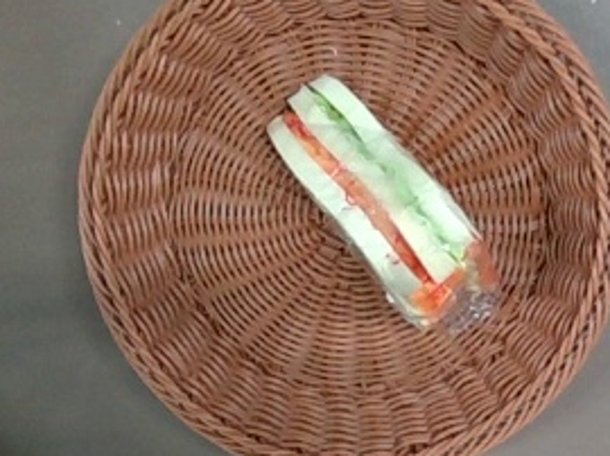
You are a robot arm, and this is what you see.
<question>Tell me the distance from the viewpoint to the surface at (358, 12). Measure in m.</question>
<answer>approx. 0.494 metres</answer>
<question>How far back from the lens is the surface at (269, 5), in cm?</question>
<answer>approx. 48.6 centimetres</answer>
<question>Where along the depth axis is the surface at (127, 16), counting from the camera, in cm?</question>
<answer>approx. 53.1 centimetres</answer>
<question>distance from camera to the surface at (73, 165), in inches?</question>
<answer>approx. 21.6 inches</answer>
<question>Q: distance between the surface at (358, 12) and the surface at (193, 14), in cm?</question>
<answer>approx. 8.8 centimetres</answer>
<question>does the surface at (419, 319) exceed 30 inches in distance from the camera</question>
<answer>no</answer>
